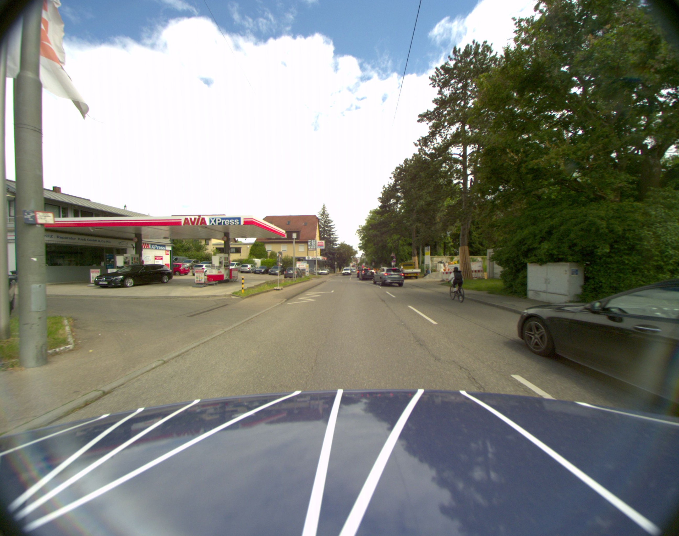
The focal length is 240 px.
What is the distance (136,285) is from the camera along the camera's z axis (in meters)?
15.5

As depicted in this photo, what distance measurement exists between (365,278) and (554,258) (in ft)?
71.5

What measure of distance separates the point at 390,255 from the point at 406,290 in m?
33.8

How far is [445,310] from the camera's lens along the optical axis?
893cm

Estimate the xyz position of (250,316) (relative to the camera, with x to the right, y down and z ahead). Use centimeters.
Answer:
(-325, 165, 854)

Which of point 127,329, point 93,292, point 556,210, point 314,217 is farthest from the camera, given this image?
point 314,217

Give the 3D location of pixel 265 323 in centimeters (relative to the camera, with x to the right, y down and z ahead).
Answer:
(-241, 170, 764)

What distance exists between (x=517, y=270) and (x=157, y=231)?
22.8m

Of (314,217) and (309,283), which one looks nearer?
(309,283)

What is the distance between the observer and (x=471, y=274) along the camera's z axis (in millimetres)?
20985

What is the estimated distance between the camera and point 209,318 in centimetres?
829

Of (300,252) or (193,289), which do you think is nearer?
(193,289)

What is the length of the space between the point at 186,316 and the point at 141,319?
4.01 ft

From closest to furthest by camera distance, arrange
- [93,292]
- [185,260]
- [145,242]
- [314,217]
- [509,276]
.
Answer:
1. [509,276]
2. [93,292]
3. [145,242]
4. [185,260]
5. [314,217]

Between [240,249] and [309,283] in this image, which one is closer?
[309,283]

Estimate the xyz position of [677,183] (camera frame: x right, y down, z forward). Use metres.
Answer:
(10.75, -2.79, 7.61)

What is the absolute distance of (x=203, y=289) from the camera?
14.9m

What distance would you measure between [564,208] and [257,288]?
15521 mm

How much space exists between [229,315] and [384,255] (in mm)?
53512

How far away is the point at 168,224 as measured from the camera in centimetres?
1510

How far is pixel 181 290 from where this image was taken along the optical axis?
48.1 feet

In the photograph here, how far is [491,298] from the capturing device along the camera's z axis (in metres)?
11.4

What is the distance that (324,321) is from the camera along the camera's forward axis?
7.59 metres
